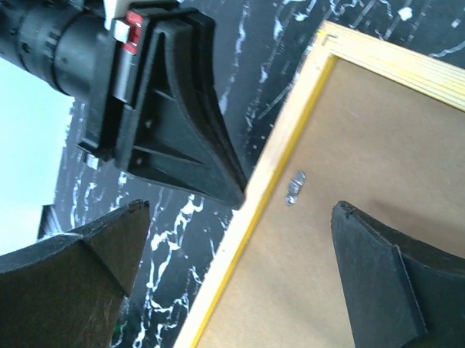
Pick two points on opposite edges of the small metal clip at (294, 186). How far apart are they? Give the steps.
Actual size: about 2.3 cm
Edge pixels: (287, 204), (301, 171)
Size in pixels = sqrt((301 - 287)^2 + (204 - 171)^2) = 36 px
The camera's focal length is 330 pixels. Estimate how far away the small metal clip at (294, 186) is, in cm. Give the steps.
Distance = focal length * actual size / size in pixels = 330 * 2.3 / 36 = 21.1 cm
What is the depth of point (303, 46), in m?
0.219
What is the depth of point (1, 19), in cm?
18.5
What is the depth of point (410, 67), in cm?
15.2
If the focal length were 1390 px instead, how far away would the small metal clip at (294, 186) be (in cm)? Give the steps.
Distance = focal length * actual size / size in pixels = 1390 * 2.3 / 36 = 88.8 cm
